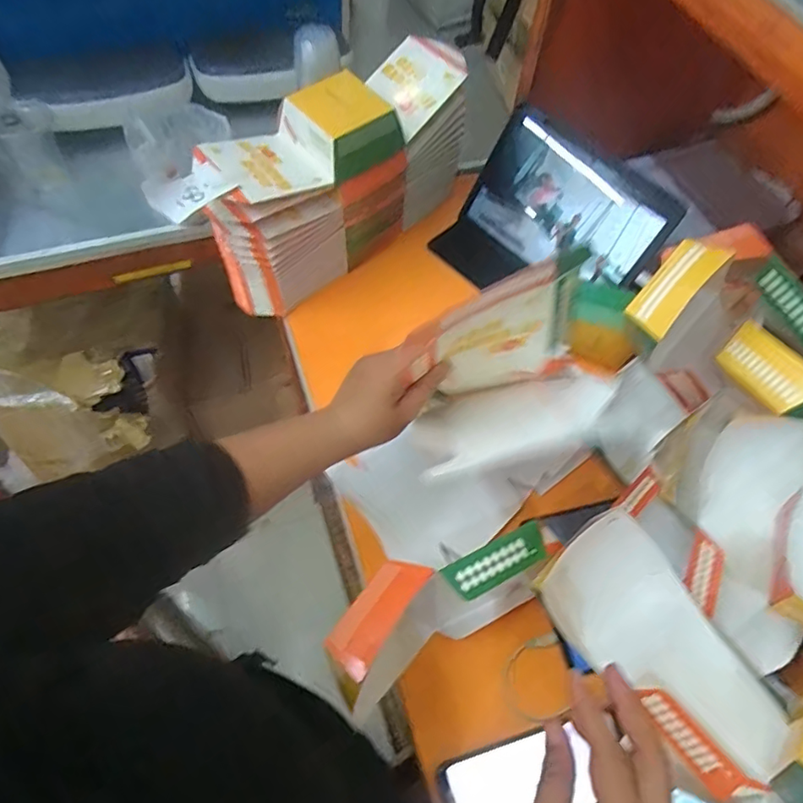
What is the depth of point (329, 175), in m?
0.638
